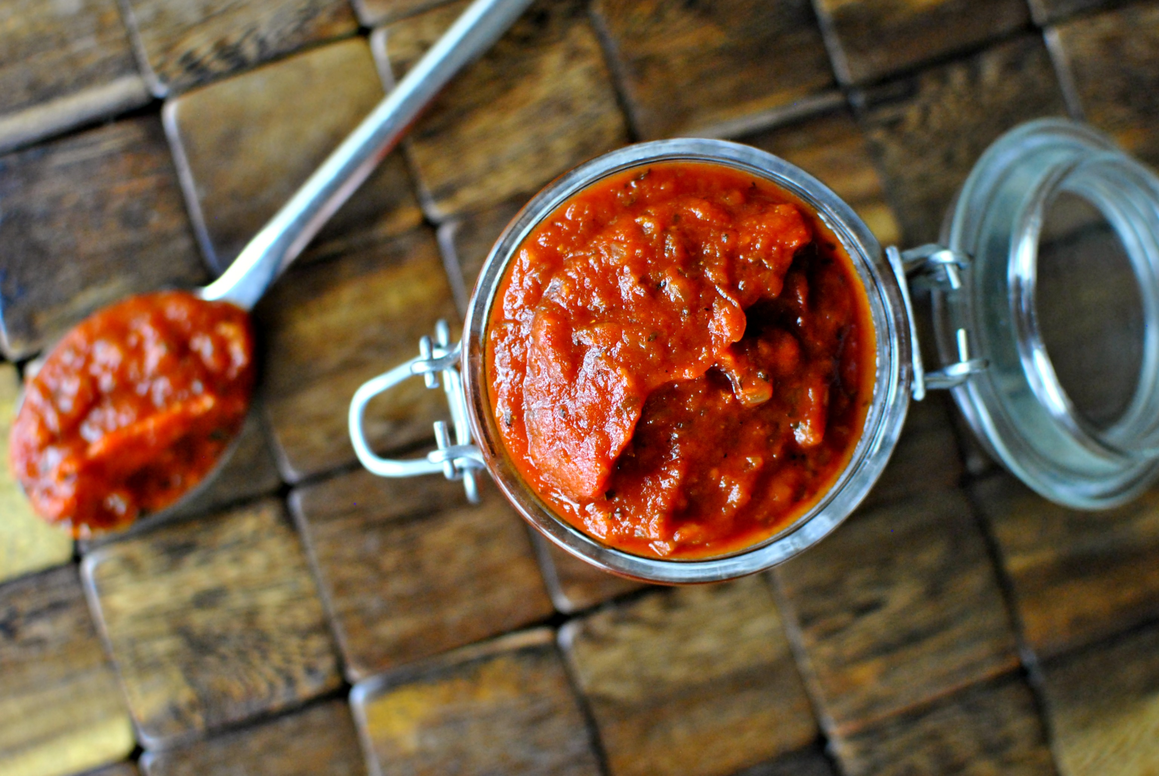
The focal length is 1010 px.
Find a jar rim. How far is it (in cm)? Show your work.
Position in the image: (876, 413)
Opposite edges: (462, 378), (908, 350)
Span in pixels = √((908 − 462)² + (378 − 350)²) = 447 px
Real span ≈ 7.2 cm
Distance = focal length × real span / span in pixels = 1010 × 7.2 / 447 = 16.3 cm
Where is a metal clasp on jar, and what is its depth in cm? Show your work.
Position in the image: (445, 450)
Opposite edges: (420, 341), (429, 473)
Span in pixels = √((429 − 420)² + (473 − 341)²) = 132 px
Real span ≈ 2.4 cm
Distance = focal length × real span / span in pixels = 1010 × 2.4 / 132 = 18.4 cm
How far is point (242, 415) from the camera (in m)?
0.208
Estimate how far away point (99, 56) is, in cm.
21.4
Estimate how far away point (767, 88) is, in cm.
21.2
